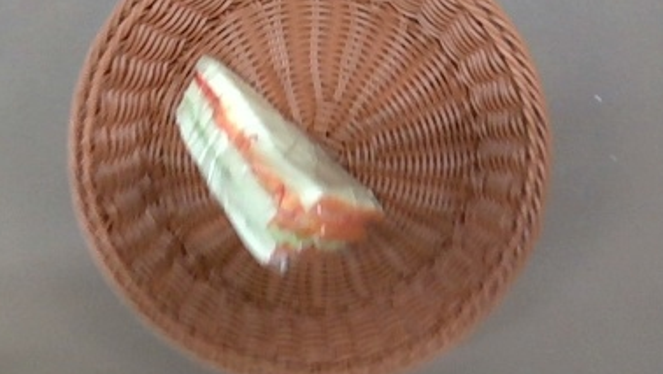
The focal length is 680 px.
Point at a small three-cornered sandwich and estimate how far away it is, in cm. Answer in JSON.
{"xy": [270, 185], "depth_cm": 35.6}
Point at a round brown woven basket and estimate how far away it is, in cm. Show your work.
Position in the image: (462, 35)
Edge pixels: (128, 301), (492, 1)
Size in pixels = √((492 − 128)² + (301 − 1)²) = 472 px
Real size ≈ 28.9 cm
Distance from the camera = focal length × real size / size in pixels = 680 × 28.9 / 472 = 41.6 cm
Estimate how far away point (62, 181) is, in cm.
47.6
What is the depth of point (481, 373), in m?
0.509
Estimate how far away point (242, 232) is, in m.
0.359
